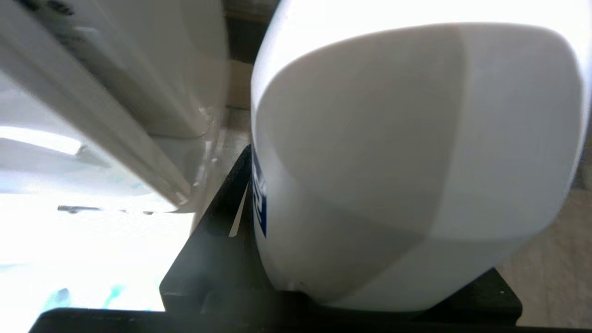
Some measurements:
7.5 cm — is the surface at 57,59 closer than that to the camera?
no
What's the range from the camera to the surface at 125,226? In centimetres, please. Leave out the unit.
32.8
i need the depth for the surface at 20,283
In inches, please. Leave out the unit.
12.2
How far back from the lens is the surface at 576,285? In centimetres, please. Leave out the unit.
76.4
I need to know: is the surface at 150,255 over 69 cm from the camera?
no
